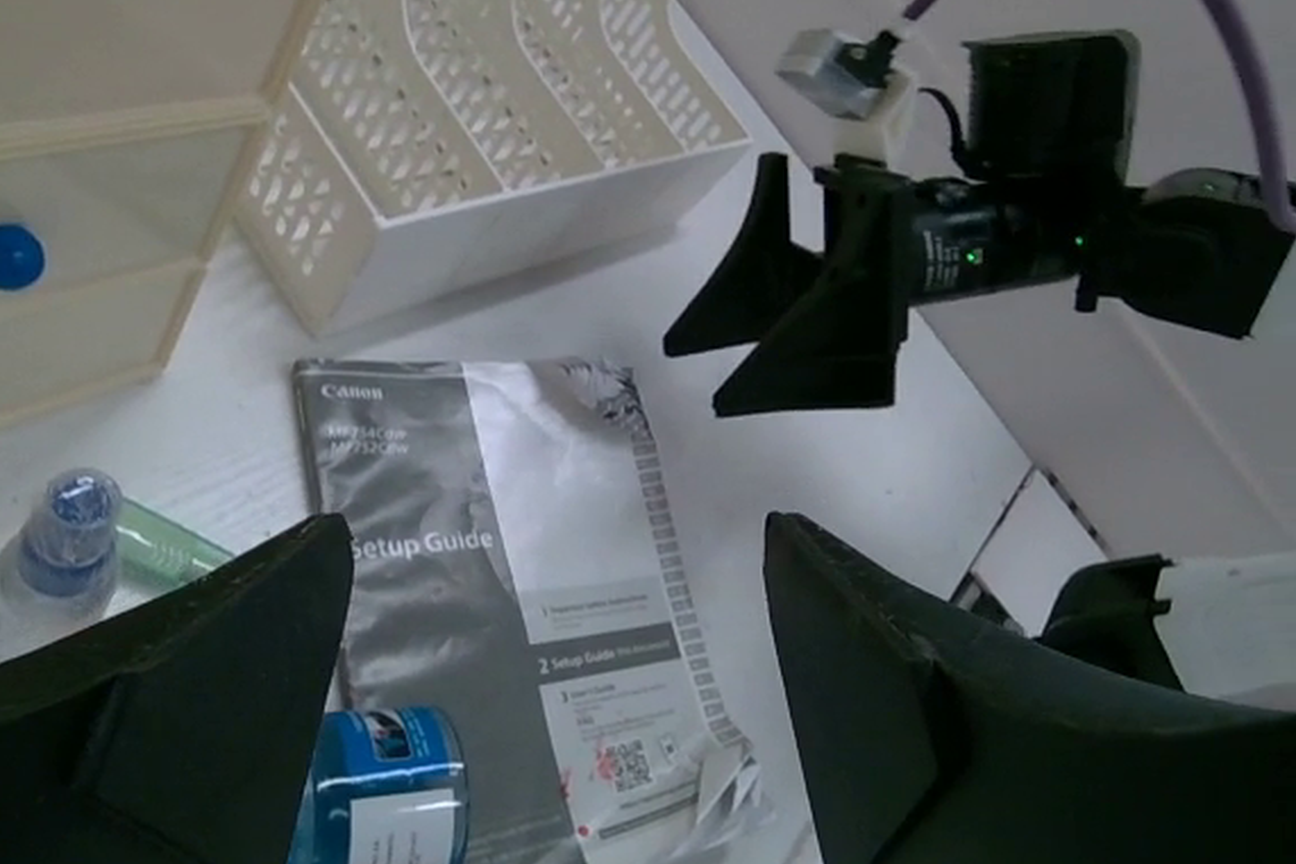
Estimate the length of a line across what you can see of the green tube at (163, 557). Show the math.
Real size ≈ 2.4 cm
Edges: (151, 583), (179, 526)
Size in pixels = √((179 - 151)² + (583 - 526)²) = 64 px
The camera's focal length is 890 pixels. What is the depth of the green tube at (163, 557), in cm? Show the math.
Depth = focal length · real size / size in pixels = 890 · 2.4 / 64 = 33.4 cm
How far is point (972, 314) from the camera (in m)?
0.791
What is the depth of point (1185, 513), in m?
0.744
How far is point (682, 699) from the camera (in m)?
0.440
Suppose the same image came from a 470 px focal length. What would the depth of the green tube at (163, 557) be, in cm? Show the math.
Depth = focal length · real size / size in pixels = 470 · 2.4 / 64 = 17.6 cm
